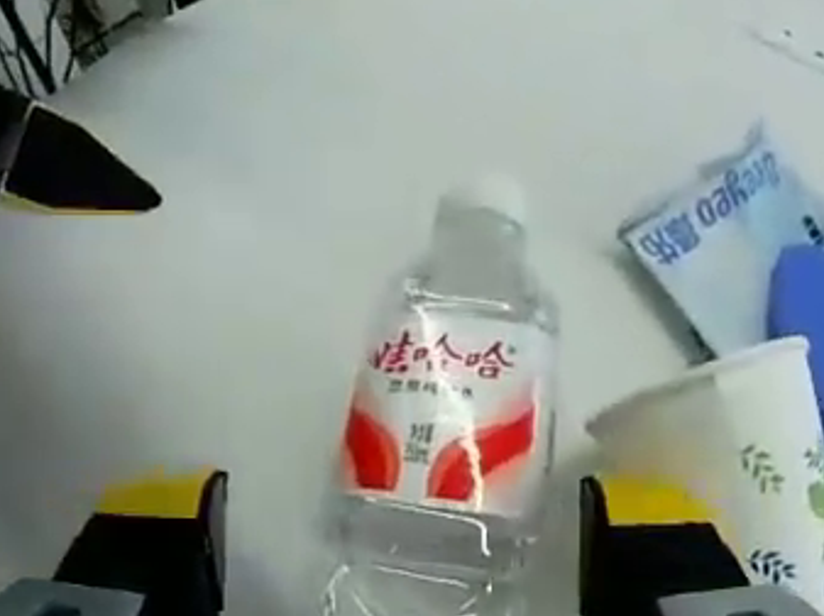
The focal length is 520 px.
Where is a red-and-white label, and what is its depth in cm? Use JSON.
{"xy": [453, 414], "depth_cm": 11.2}
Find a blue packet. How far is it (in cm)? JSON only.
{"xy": [712, 238], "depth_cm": 18.5}
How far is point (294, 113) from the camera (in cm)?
28.9
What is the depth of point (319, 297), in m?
0.20
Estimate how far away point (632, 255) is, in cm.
19.8
